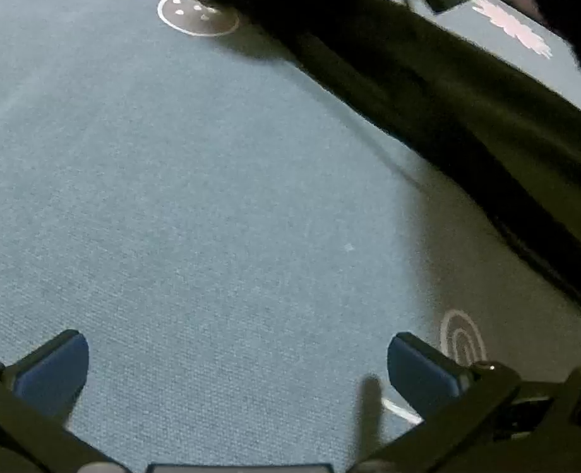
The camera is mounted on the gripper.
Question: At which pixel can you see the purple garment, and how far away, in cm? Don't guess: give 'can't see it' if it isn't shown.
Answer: can't see it

Question: Okay, how far behind the spot at pixel 382,458 does the spot at pixel 419,92 sit? In cm, please.
Answer: In this image, the spot at pixel 419,92 is behind the spot at pixel 382,458 by roughly 22.4 cm.

Question: Give the pixel coordinates of a blue flowered bedsheet. Don't guess: give 'can't see it' if it isn't shown.
Answer: 55,146

Question: Where in the image can you see the long black garment? Don't guess: give 'can't see it' if it isn't shown.
Answer: 466,101

